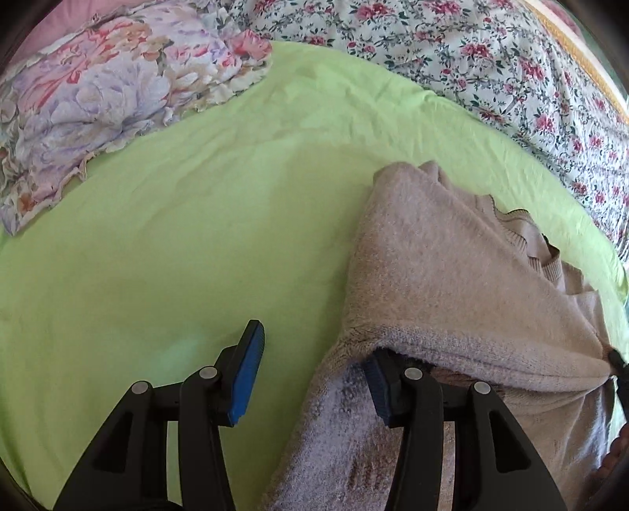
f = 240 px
Question: which is deeper pixel (198, 242) or pixel (334, 84)
A: pixel (198, 242)
B: pixel (334, 84)
Answer: B: pixel (334, 84)

Question: farther from camera: pixel (351, 409) than pixel (290, 325)?
A: Yes
B: No
Answer: B: No

Question: What distance separates pixel (334, 84) from pixel (351, 409)?
A: 74.0 cm
B: 37.2 cm
Answer: B: 37.2 cm

Question: Compute the depth of pixel (475, 122) in camera coordinates.
A: 54.4 cm
B: 28.4 cm
C: 14.8 cm
D: 104.3 cm
Answer: B: 28.4 cm

